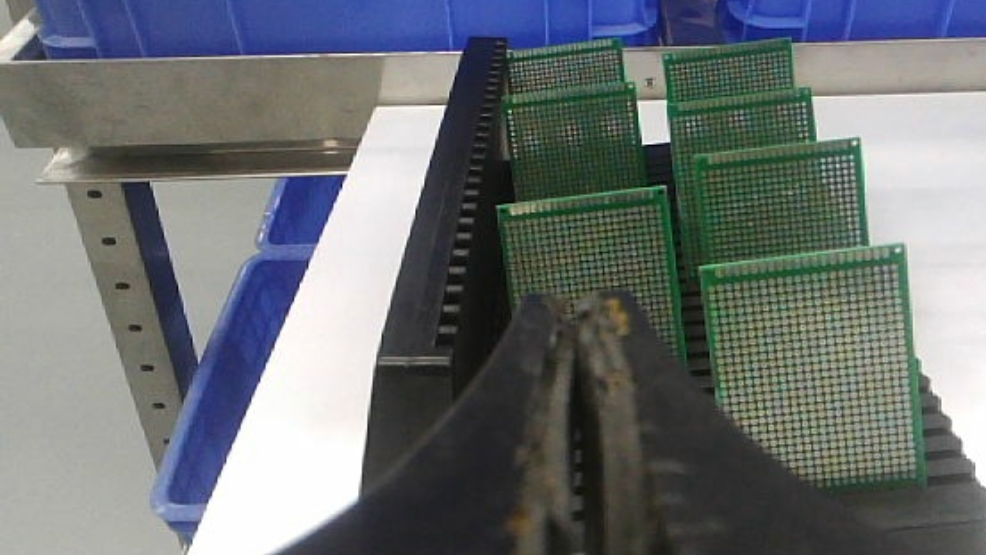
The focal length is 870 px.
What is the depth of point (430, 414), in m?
0.238
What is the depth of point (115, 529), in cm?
110.4
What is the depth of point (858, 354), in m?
0.263
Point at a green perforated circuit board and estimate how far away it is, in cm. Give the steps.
Pixel: (810, 332)
Endpoints: (716, 384), (915, 362)
Size in pixels = sqrt((915 - 716)^2 + (384 - 362)^2) = 200 px
Actual size ≈ 5.9 cm
Distance from the camera = focal length * actual size / size in pixels = 870 * 5.9 / 200 = 25.7 cm
